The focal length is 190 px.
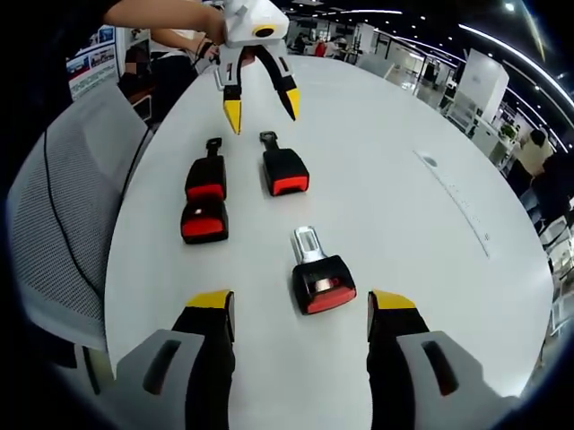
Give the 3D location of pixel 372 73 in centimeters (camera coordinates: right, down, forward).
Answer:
(63.0, -111.6, 110.8)

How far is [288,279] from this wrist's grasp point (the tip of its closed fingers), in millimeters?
55

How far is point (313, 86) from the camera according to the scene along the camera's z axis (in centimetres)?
56.3

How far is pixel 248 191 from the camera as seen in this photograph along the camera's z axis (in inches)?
9.68

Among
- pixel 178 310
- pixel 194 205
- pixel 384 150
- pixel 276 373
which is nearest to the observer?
pixel 276 373

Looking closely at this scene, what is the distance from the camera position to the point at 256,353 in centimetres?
13.4

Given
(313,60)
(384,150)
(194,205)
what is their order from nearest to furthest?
(194,205) → (384,150) → (313,60)

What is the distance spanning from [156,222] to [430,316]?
359mm

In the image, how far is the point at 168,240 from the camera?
7.49 inches

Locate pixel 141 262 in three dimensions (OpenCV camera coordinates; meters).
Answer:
(-0.179, 0.058, 0.167)

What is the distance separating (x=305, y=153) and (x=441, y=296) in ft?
0.979

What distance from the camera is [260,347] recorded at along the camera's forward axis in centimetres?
13.8

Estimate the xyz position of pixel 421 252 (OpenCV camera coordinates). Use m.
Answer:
(0.171, 0.051, 0.210)

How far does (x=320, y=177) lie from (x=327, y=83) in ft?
1.885

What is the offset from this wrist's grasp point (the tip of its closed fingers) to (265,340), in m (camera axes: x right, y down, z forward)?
(-0.028, 0.052, 0.016)

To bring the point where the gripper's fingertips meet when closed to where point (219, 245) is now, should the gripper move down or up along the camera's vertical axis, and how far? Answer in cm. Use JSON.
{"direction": "up", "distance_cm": 2.7}

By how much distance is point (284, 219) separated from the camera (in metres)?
0.224

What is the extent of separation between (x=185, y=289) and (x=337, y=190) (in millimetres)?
228

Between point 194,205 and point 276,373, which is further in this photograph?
point 194,205

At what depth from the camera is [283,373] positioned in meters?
0.124

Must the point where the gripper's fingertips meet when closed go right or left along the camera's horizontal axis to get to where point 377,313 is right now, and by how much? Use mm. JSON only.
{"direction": "right", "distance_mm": 37}

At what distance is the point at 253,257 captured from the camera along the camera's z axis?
19.1cm

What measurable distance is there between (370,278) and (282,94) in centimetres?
25.9

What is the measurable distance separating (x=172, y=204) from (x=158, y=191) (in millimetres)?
47

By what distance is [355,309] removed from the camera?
6.50 inches

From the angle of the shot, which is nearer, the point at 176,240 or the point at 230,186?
the point at 176,240

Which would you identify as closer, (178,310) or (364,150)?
(178,310)
